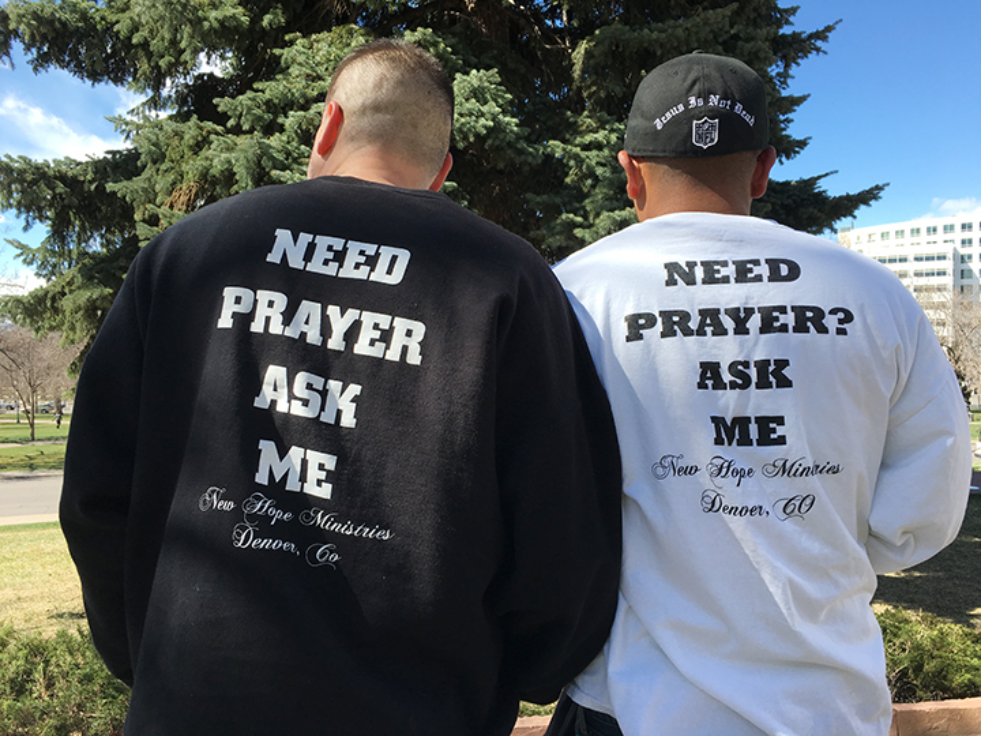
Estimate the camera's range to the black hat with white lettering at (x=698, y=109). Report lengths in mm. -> 1331
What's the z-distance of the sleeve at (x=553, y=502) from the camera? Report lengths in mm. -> 1145
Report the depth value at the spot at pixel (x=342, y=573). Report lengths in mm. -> 1075
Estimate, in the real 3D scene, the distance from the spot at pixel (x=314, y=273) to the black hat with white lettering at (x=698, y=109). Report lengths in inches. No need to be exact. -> 23
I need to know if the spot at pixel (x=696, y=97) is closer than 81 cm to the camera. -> No.
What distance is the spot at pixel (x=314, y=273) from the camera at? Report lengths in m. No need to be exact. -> 1.13
